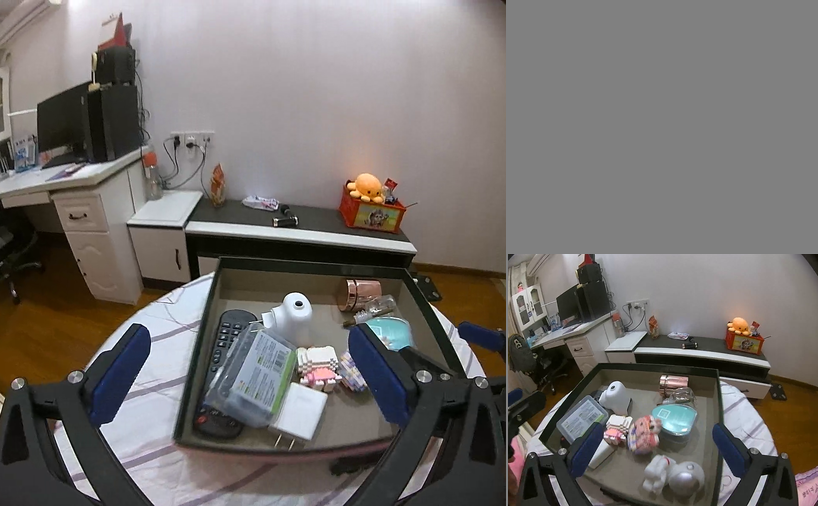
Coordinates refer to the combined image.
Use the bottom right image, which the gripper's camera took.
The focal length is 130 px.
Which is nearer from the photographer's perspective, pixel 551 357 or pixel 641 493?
pixel 641 493

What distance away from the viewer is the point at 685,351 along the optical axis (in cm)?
100.3

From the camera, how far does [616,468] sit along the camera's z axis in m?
0.157

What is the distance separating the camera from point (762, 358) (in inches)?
34.84

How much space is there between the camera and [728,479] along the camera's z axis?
13.4 centimetres

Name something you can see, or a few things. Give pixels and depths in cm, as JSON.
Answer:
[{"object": "tray", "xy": [720, 411], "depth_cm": 17.5}, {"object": "block toy", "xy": [643, 433], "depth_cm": 16.2}]

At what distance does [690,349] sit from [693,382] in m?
0.824

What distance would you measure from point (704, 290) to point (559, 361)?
2.012 m

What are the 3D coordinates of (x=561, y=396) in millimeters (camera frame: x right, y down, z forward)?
(-1335, 204, 1318)

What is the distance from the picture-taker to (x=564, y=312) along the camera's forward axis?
1119 millimetres

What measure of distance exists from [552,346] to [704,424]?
1.559 metres

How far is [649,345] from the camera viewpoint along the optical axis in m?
1.131

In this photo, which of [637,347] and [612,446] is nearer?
[612,446]

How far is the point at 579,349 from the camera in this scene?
962mm

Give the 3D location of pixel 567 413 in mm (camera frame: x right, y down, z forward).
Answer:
(-159, 55, 171)

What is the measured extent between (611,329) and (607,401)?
1189 millimetres

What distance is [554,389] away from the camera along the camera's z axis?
1.370m

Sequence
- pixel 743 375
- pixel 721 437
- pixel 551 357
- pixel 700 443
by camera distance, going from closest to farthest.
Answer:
pixel 721 437, pixel 700 443, pixel 743 375, pixel 551 357
